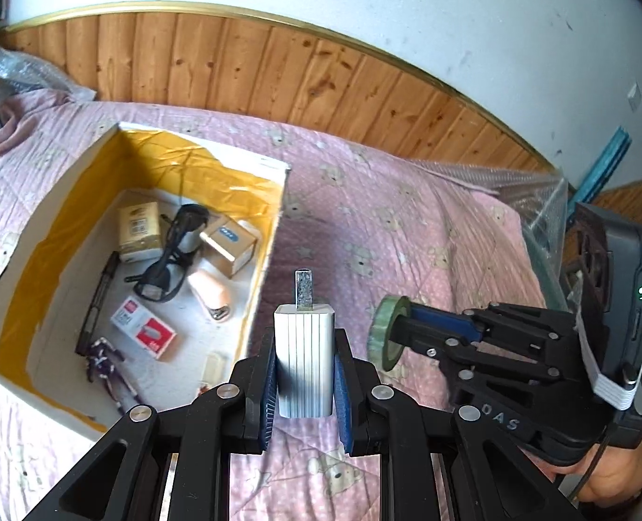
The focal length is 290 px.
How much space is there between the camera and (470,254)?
1.859 feet

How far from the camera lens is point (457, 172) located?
713 millimetres

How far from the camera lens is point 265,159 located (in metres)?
0.302

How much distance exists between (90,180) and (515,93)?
865 mm

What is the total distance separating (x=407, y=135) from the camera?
2.065ft

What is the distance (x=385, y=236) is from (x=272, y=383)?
424 millimetres

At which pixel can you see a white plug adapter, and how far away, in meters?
(305, 363), 0.100 meters

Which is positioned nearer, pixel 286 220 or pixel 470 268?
pixel 286 220

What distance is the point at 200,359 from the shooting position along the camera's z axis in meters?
0.271

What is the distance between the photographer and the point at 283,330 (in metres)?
0.099

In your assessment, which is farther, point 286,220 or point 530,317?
point 286,220

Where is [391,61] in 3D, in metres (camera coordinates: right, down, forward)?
(0.149, -0.401, 0.471)

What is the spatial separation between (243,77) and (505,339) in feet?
1.947

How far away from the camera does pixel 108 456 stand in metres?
0.044

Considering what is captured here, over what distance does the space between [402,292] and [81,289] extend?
43.7 centimetres

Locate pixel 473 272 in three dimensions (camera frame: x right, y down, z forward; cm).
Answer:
(31.3, 2.5, 53.6)

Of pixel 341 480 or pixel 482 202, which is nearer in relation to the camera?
pixel 341 480

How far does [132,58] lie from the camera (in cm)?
38.3
